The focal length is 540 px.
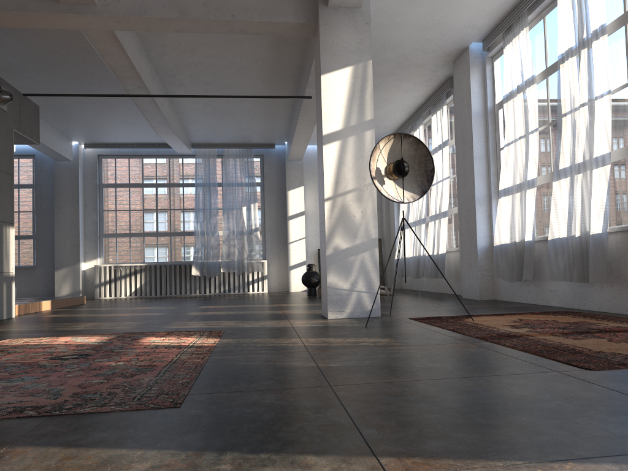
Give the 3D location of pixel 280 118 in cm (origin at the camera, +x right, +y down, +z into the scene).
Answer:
(-127, -289, 1218)

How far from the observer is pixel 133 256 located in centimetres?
1416

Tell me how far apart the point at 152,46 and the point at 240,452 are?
26.0 ft

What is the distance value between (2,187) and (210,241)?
6818mm

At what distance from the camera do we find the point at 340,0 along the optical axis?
594cm

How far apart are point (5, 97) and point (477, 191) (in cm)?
688

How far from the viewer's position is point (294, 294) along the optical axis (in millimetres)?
12912

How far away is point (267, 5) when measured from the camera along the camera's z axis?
6.14m

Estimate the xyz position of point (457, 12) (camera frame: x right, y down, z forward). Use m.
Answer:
(1.64, -3.19, 7.37)

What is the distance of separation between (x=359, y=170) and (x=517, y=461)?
4.81 metres

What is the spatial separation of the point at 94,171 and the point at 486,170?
10385 millimetres

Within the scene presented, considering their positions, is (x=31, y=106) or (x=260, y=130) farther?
(x=260, y=130)

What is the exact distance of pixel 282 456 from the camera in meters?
1.53

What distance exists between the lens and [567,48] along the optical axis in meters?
6.23

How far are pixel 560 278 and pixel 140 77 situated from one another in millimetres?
6471

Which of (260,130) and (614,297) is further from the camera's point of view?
(260,130)

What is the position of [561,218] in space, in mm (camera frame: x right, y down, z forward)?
(2566, -336, 6213)

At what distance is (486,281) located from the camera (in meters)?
8.37

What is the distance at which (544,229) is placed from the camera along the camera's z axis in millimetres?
7059

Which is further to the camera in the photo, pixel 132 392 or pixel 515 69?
pixel 515 69

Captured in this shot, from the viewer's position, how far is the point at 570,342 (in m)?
3.54

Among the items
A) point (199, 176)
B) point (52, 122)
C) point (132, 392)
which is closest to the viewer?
point (132, 392)

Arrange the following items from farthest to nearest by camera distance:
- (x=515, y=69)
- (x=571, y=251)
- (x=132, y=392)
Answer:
1. (x=515, y=69)
2. (x=571, y=251)
3. (x=132, y=392)
